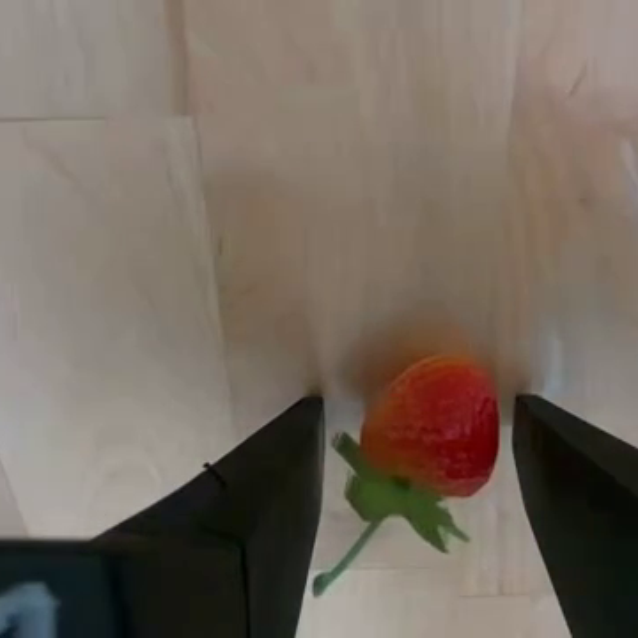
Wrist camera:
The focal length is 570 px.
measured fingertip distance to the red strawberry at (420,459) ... 1.6 cm
